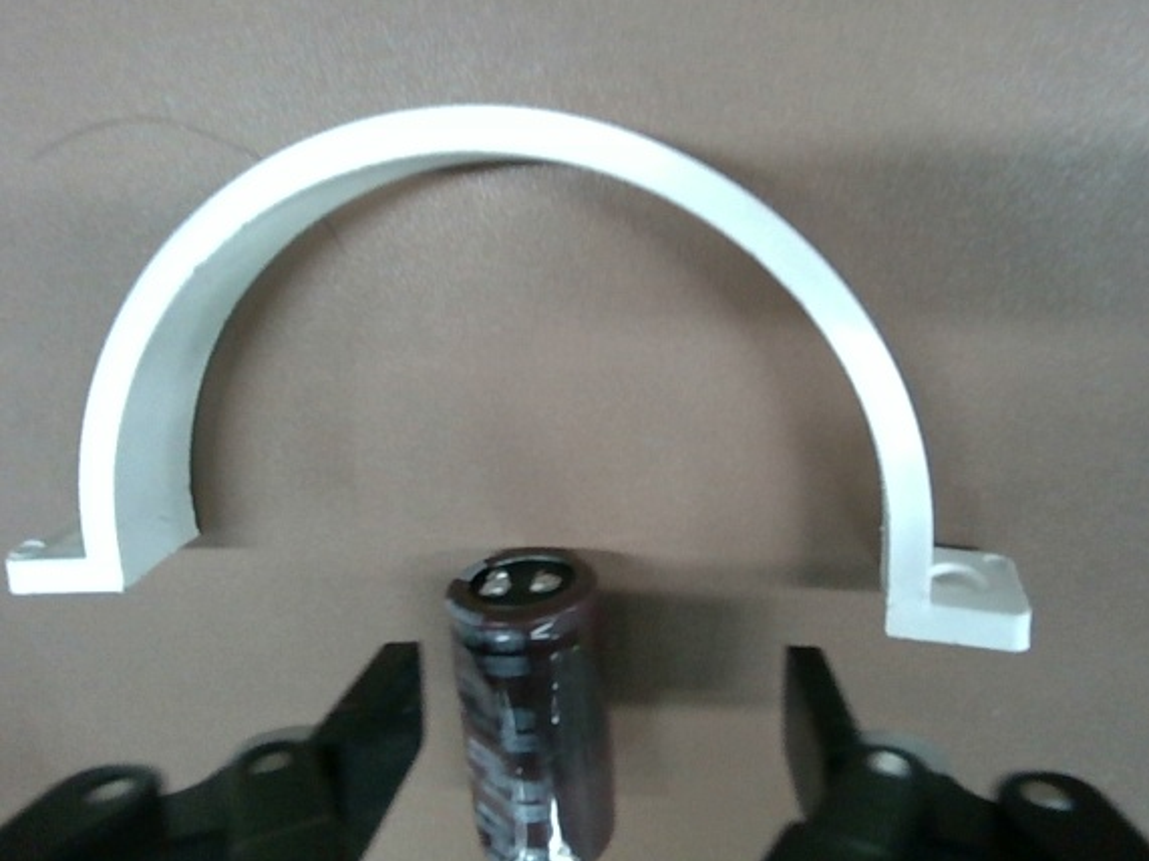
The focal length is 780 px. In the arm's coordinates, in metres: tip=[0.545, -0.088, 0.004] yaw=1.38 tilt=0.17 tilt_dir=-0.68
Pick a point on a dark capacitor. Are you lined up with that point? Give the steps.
Dark capacitor: at (528, 711)
Going straight down, the gripper lands at: (601, 701)
Gap right in the image: about -0.012 m
Gap up in the image: about 0.008 m
Image right, in the arm's axes = (cos(yaw), sin(yaw)) = (cos(1.38), sin(1.38)) = (0.190, 0.982)
Image up, in the arm's axes = (-sin(yaw), cos(yaw)) = (-0.982, 0.190)
Move = gap right * image right + gap up * image up = -0.012 * (0.190, 0.982) + 0.008 * (-0.982, 0.190) = (-0.010, -0.010) m
Target = tip + move = (0.545, -0.088) + (-0.010, -0.010) = (0.535, -0.098) m
Distance to move = sqrt((-0.010)^2 + (-0.010)^2) = 0.014 m
Lined up (within 0.02 m)? 0.014 < 0.02, so yes
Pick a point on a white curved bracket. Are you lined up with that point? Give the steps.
White curved bracket: at (504, 147)
Going straight down, the gripper lands at: (601, 701)
Gap right in the image: about -0.010 m
Gap up in the image: about 0.110 m
Image right, in the arm's axes = (cos(yaw), sin(yaw)) = (cos(1.38), sin(1.38)) = (0.190, 0.982)
Image up, in the arm's axes = (-sin(yaw), cos(yaw)) = (-0.982, 0.190)
Move = gap right * image right + gap up * image up = -0.010 * (0.190, 0.982) + 0.110 * (-0.982, 0.190) = (-0.110, 0.011) m
Target = tip + move = (0.545, -0.088) + (-0.110, 0.011) = (0.435, -0.077) m
Distance to move = sqrt((-0.110)^2 + 0.011^2) = 0.111 m
Lined up (within 0.02 m)? 0.111 >= 0.02, so no
